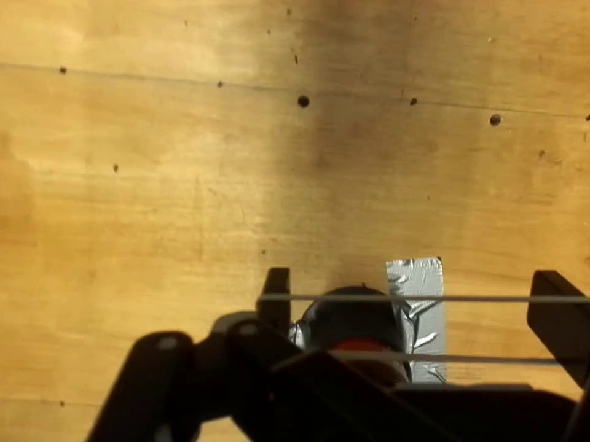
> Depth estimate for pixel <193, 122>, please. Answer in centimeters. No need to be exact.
Approx. 37 cm
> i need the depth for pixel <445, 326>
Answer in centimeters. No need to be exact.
Approx. 40 cm
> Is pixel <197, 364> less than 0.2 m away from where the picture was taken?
Yes
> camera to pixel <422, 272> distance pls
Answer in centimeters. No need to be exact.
Approx. 39 cm
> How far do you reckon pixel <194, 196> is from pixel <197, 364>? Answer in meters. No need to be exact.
Approx. 0.29 m
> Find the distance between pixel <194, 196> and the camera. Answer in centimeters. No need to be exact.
Approx. 39 cm
